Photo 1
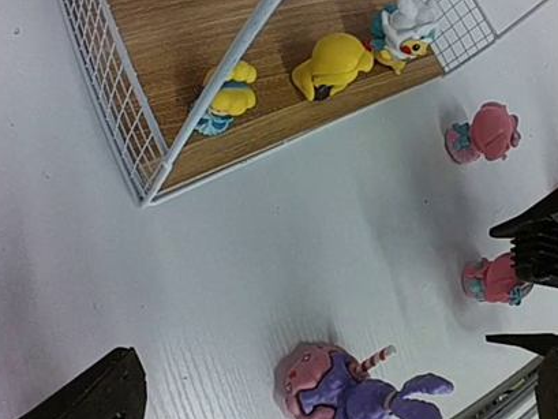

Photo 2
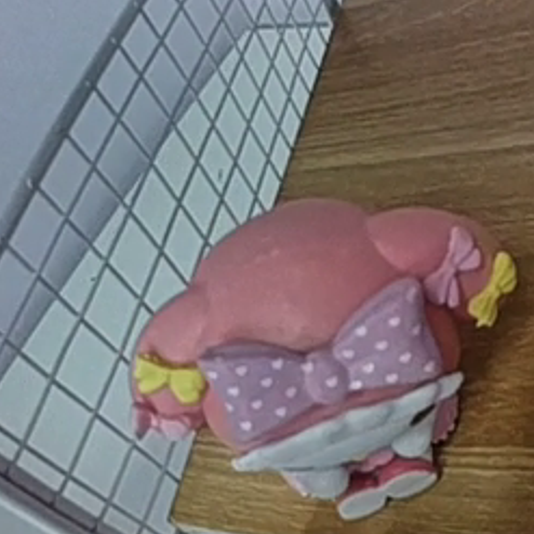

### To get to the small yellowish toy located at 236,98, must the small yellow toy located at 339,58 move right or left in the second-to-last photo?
left

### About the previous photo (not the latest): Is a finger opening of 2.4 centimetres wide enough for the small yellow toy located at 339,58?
nope

